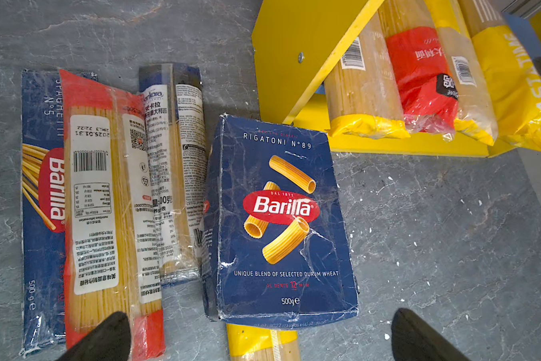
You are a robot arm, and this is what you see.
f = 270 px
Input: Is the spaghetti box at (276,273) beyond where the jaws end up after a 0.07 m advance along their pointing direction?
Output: yes
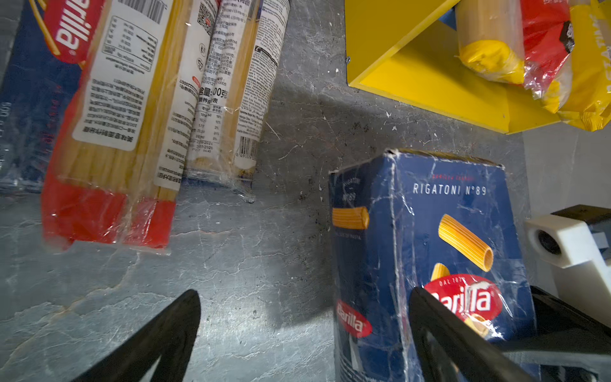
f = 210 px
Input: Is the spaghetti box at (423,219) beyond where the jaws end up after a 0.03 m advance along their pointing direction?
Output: yes
